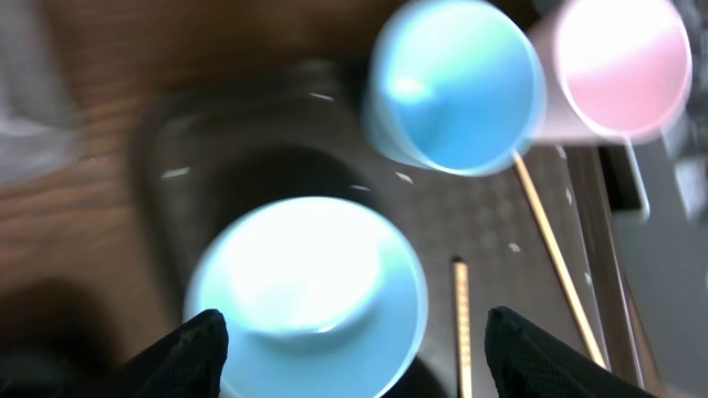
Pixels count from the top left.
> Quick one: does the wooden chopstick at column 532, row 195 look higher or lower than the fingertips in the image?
higher
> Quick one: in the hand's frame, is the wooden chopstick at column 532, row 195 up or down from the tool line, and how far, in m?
down by 0.038 meters
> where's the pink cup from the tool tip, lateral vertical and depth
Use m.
right by 0.124 meters; up by 0.064 meters; forward by 0.117 meters
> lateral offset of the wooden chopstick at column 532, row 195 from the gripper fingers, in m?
right by 0.126 meters
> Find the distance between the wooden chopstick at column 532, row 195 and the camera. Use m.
0.256 meters
